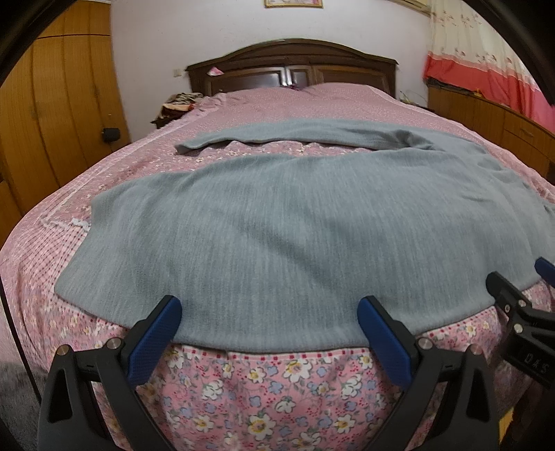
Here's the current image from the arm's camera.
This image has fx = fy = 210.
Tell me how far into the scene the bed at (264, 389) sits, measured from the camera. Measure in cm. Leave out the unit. 7.8
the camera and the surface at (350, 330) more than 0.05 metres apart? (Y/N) Y.
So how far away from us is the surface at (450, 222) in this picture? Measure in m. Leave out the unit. 0.118
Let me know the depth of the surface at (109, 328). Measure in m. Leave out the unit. 0.093
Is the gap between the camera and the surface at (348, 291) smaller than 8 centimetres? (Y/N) N.
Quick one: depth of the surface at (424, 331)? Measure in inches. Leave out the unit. 3.3
